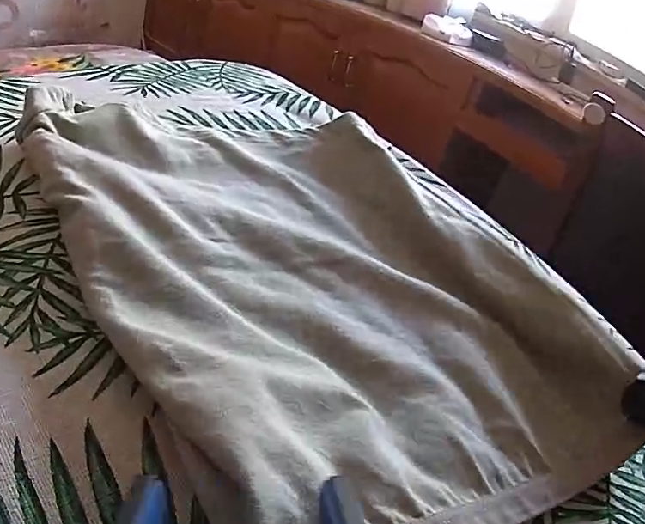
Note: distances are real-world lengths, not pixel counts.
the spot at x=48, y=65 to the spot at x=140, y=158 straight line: 111.4 cm
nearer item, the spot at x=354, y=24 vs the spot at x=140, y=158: The spot at x=140, y=158
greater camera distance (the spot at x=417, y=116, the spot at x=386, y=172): The spot at x=417, y=116
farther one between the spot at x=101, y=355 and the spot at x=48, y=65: The spot at x=48, y=65
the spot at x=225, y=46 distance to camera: 183.7 cm
